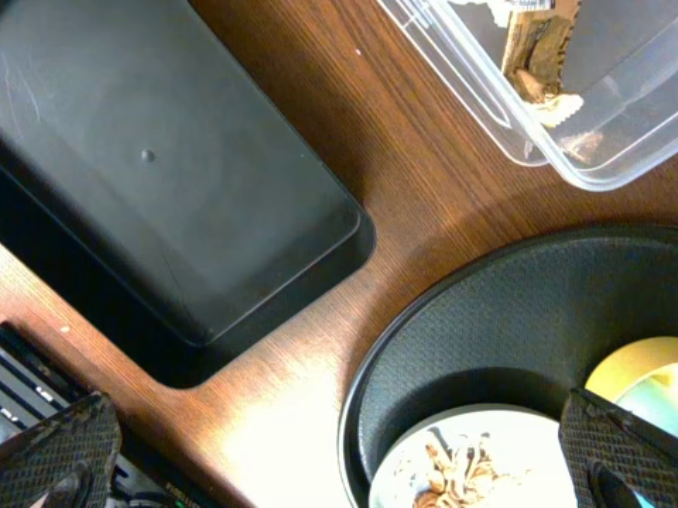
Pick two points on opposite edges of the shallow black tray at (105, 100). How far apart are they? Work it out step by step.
Actual size ≈ 18.4 cm
Opposite edges: (21, 258), (243, 70)
Apparent size = √((243 - 21)² + (258 - 70)²) = 291 px
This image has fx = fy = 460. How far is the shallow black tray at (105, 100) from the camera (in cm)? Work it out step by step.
Distance = focal length × actual size / apparent size = 460 × 18.4 / 291 = 29.1 cm
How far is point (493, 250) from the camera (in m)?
0.310
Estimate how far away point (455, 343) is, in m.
0.335
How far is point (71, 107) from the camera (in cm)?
28.9
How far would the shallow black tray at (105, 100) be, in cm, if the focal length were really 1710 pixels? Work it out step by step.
Distance = focal length × actual size / apparent size = 1710 × 18.4 / 291 = 108.1 cm
